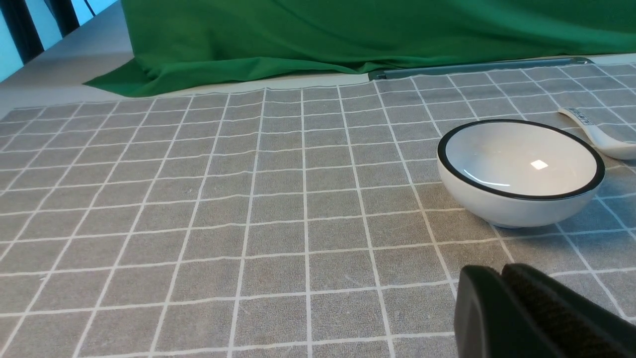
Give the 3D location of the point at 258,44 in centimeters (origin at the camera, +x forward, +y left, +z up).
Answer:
(61.3, 8.4, 19.2)

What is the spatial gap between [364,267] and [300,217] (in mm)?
76

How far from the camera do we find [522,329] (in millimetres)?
88

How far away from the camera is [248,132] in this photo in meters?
0.49

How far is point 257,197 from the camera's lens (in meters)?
0.40

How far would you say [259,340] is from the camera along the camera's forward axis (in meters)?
0.28

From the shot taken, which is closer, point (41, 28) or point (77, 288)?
point (77, 288)

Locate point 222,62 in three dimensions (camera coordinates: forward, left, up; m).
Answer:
(0.600, 0.130, 0.162)

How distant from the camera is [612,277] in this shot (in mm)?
300

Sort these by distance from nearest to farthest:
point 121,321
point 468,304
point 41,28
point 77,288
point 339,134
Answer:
point 468,304, point 121,321, point 77,288, point 339,134, point 41,28

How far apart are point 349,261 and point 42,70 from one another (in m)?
0.62

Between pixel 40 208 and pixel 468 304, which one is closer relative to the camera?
pixel 468 304

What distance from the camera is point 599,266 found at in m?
0.31

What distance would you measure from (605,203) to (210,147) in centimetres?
36.7

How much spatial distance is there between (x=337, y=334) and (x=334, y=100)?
13.34 inches

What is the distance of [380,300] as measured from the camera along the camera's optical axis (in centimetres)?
29.5

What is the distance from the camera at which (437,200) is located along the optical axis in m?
0.38

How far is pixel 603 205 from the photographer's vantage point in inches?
14.31

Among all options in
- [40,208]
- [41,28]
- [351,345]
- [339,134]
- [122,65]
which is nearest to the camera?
[351,345]

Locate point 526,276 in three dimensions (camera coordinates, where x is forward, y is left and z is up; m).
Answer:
(0.104, -0.048, -0.021)

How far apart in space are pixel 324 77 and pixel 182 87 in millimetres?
190

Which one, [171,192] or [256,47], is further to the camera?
[256,47]

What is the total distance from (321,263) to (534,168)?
0.611 ft
